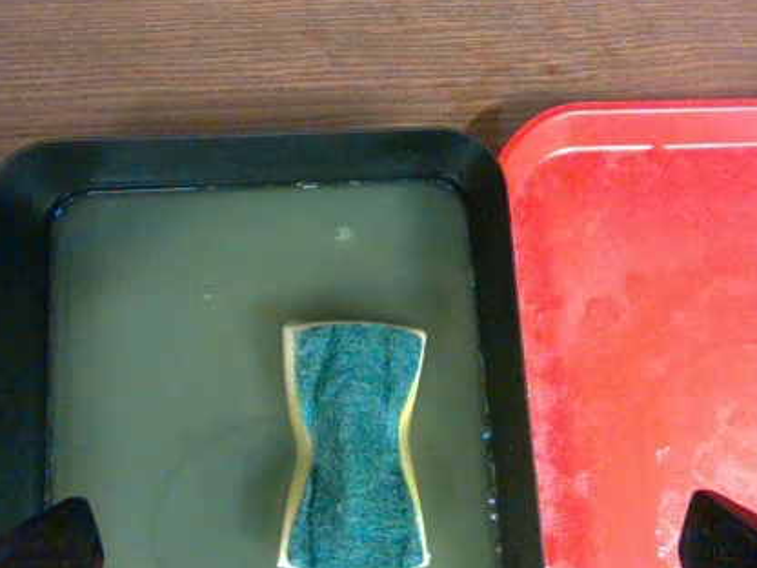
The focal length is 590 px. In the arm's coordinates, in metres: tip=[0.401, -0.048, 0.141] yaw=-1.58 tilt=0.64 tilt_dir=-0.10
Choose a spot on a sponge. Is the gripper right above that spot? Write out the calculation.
Sponge: pixel (353, 443)
Spot straight below the gripper: (367, 470)
Gap right in the image ≈ -0.005 m
Gap up in the image ≈ 0.010 m
Image right, in the arm's axes = (cos(yaw), sin(yaw)) = (cos(-1.58), sin(-1.58)) = (-0.009, -1.000)
Image up, in the arm's axes = (-sin(yaw), cos(yaw)) = (1.000, -0.009)
Move = gap right · image right + gap up · image up = -0.005 · (-0.009, -1.000) + 0.010 · (1.000, -0.009) = (0.010, 0.005) m
Target = tip + move = (0.401, -0.048) + (0.010, 0.005) = (0.411, -0.043) m
Distance to move = √(0.010² + 0.005²) = 0.011 m
Lined up (within 0.02 m)? 0.011 < 0.02, so yes
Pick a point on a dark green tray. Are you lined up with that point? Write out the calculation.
Dark green tray: pixel (11, 354)
Spot straight below the gripper: (367, 470)
Gap right in the image ≈ -0.128 m
Gap up in the image ≈ 0.040 m
Image right, in the arm's axes = (cos(yaw), sin(yaw)) = (cos(-1.58), sin(-1.58)) = (-0.009, -1.000)
Image up, in the arm's axes = (-sin(yaw), cos(yaw)) = (1.000, -0.009)
Move = gap right · image right + gap up · image up = -0.128 · (-0.009, -1.000) + 0.040 · (1.000, -0.009) = (0.041, 0.128) m
Target = tip + move = (0.401, -0.048) + (0.041, 0.128) = (0.442, 0.080) m
Distance to move = √(0.041² + 0.128²) = 0.134 m
Lined up (within 0.02 m)? 0.134 ≥ 0.02, so no
